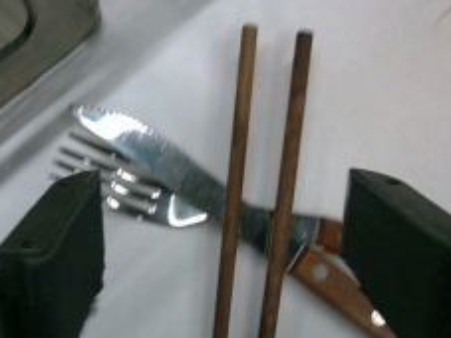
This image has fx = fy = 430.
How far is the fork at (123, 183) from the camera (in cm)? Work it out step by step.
Real span ≈ 6.4 cm
Edges: (60, 151), (199, 223)
Span in the image = √((199 - 60)² + (223 - 151)²) = 157 px
Depth = focal length × real span / span in the image = 430 × 6.4 / 157 = 17.5 cm
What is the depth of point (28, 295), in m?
0.07
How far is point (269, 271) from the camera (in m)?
0.17
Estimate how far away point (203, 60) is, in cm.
19.5
